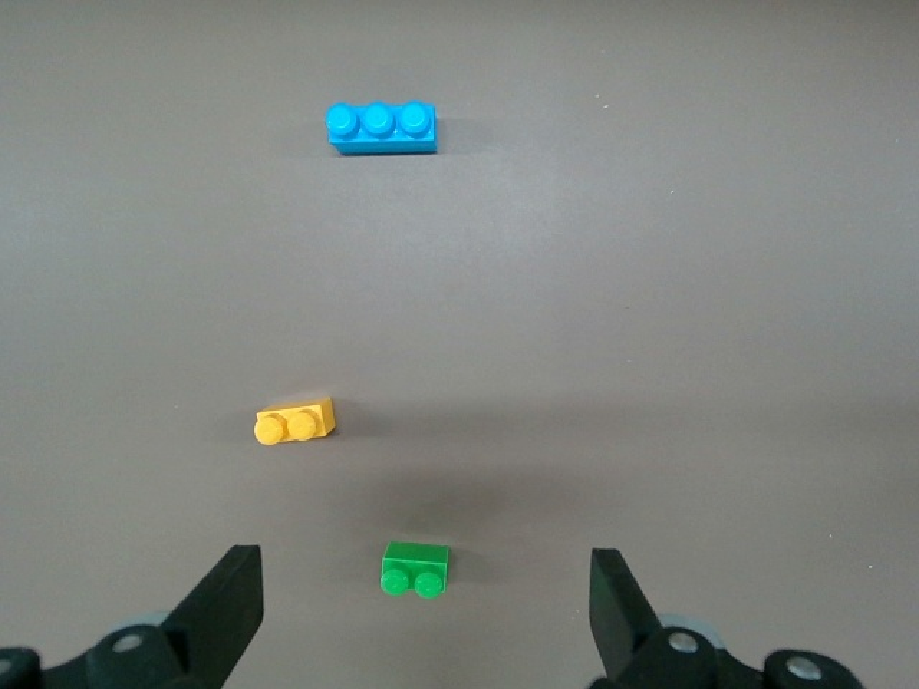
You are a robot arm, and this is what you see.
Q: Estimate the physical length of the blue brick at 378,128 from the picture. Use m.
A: Around 0.094 metres long.
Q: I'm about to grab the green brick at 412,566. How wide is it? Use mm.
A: Somewhere near 42 millimetres.
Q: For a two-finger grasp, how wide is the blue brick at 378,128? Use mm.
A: Close to 44 millimetres.
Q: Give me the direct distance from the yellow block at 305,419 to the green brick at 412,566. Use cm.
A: Just about 17.4 centimetres.
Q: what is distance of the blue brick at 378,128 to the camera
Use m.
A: I'd estimate 0.486 metres.
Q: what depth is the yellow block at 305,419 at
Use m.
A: Roughly 0.512 metres.
